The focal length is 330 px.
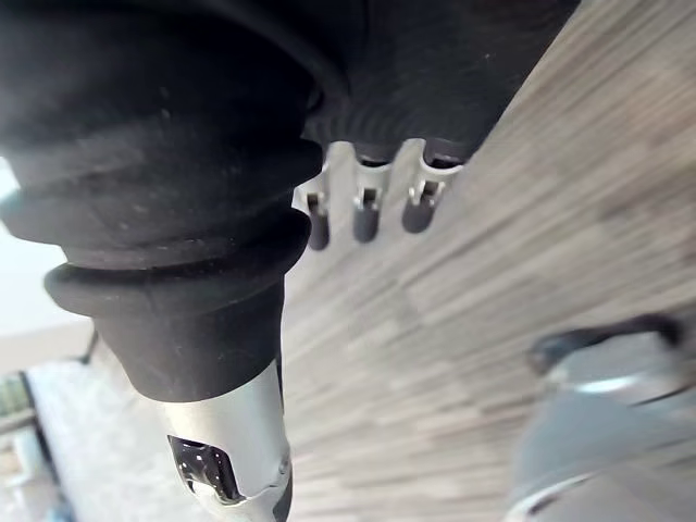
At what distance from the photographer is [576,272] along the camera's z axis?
0.50 metres

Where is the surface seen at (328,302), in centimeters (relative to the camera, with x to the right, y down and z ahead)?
(-2.8, 6.6, 86.9)

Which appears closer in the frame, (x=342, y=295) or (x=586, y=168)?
(x=586, y=168)

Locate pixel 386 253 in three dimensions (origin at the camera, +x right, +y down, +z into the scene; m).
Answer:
(0.102, -0.052, 0.715)

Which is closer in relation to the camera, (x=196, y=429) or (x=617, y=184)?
(x=196, y=429)

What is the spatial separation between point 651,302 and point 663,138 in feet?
0.70

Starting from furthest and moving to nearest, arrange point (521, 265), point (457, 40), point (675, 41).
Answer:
point (521, 265) > point (675, 41) > point (457, 40)

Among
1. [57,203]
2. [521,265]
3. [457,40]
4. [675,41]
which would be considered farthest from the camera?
[521,265]

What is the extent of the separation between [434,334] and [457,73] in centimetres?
65.1

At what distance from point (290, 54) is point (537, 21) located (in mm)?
54

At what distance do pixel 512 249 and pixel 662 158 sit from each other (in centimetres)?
21.1

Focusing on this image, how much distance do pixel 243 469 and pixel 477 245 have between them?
1.933 feet

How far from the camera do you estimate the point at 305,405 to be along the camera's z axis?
1038 millimetres

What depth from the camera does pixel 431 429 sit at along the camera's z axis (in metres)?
0.74

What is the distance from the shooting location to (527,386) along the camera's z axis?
581 mm

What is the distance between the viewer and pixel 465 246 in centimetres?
59.9

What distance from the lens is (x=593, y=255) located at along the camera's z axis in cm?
47.9

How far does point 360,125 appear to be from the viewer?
0.284ft

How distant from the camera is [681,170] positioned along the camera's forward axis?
402 millimetres

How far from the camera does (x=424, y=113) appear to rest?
0.09 metres

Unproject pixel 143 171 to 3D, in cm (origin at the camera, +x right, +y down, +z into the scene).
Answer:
(-2.6, -1.4, 4.3)

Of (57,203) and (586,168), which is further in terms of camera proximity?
(586,168)
